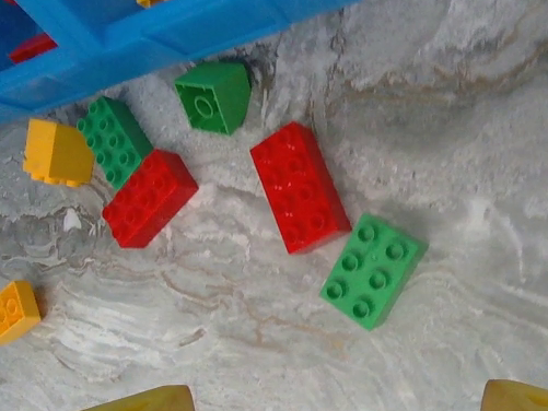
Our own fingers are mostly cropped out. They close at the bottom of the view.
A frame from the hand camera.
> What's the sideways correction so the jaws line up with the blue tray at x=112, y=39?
left 12.2 cm
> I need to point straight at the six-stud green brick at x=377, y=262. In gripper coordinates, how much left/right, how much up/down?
right 2.0 cm, down 2.3 cm
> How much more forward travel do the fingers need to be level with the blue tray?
about 18.8 cm
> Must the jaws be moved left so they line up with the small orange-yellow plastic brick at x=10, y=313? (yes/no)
yes
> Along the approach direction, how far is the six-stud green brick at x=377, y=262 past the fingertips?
about 10.9 cm
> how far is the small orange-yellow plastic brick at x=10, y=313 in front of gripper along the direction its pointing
about 20.6 cm
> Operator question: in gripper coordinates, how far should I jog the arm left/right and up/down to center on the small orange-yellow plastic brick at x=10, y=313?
left 25.3 cm, down 11.9 cm
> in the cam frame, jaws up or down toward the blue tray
up
